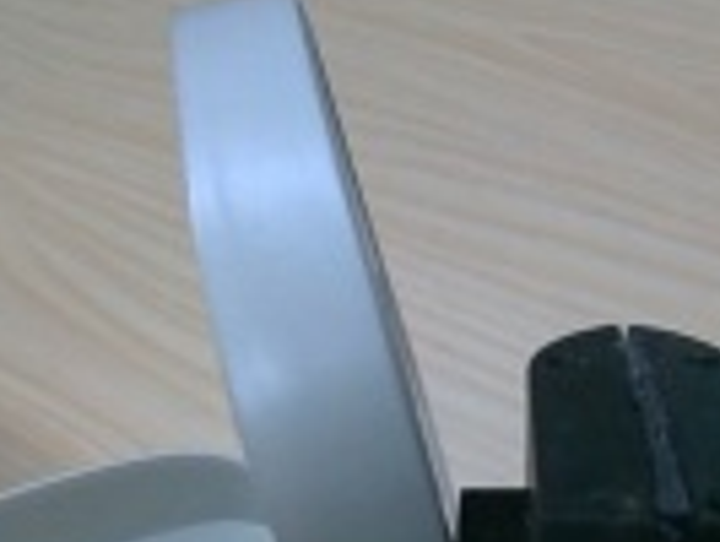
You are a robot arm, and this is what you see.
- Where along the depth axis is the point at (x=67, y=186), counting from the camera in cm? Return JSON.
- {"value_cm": 41.8}
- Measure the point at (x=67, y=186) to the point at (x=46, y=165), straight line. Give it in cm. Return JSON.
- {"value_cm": 1.9}
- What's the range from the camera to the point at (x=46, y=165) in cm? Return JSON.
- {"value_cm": 43.2}
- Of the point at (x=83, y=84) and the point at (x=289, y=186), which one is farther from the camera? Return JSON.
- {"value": "point at (x=83, y=84)"}
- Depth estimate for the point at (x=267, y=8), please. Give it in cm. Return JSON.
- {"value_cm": 8.8}
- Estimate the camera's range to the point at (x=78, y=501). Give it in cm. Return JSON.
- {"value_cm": 18.3}
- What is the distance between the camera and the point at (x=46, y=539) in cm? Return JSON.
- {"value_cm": 18.5}
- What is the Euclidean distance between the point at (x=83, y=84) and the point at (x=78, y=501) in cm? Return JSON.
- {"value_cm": 30.5}
